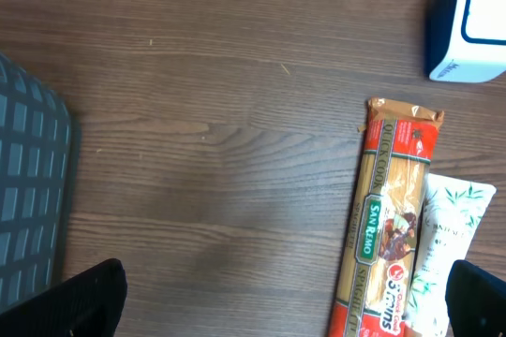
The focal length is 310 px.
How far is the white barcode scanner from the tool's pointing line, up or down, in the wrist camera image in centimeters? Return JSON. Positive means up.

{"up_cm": 6.1}

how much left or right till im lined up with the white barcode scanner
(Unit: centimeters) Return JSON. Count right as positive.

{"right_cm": 22.1}

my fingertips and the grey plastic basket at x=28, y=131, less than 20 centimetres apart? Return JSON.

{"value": false}

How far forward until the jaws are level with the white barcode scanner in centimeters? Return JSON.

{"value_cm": 31.0}

